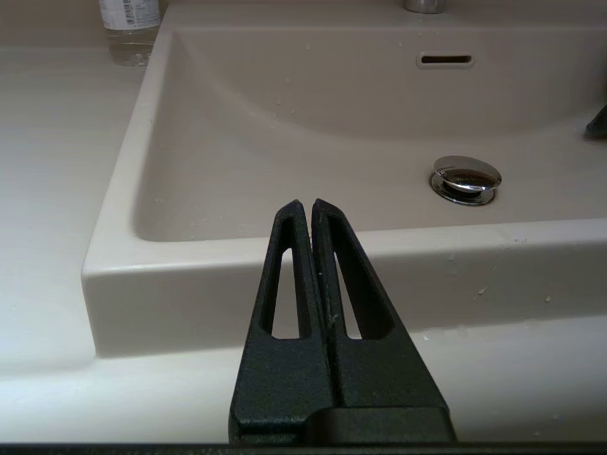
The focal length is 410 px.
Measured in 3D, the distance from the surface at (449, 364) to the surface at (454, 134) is 376 millimetres.
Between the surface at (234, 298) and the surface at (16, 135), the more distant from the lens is the surface at (16, 135).
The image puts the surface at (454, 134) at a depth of 511 millimetres.
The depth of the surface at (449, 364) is 199 millimetres.
